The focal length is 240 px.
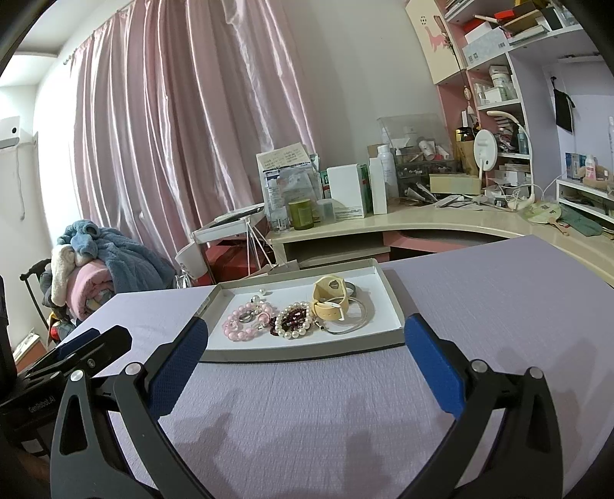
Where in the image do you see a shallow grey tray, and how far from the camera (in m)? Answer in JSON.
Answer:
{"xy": [299, 354], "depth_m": 0.243}

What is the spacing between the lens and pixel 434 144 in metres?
0.906

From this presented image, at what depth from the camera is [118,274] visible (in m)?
0.808

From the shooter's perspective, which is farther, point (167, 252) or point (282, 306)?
point (167, 252)

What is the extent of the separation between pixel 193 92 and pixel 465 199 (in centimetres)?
134.5

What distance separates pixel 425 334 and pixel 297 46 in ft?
4.251

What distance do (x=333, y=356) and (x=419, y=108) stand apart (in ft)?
3.901

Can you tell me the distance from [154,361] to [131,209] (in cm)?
145.4

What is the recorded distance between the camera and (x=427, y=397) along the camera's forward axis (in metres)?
0.163

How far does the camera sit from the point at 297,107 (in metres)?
0.920

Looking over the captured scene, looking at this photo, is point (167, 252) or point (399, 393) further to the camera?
point (167, 252)

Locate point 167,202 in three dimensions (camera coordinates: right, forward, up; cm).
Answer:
(-71.8, 105.6, 24.0)

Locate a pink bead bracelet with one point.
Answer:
(245, 326)

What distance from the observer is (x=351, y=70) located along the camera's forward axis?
88.9cm

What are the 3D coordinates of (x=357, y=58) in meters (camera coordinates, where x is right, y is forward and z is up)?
(0.249, 0.864, 0.934)

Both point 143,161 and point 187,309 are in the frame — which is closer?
point 187,309

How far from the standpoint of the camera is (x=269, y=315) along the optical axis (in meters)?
0.337

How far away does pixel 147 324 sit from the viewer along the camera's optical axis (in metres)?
0.377

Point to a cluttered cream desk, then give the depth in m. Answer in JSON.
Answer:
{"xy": [422, 222], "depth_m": 0.646}

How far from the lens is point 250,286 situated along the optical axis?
429 mm

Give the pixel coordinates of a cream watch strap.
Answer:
(330,301)

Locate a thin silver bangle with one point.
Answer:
(355, 321)
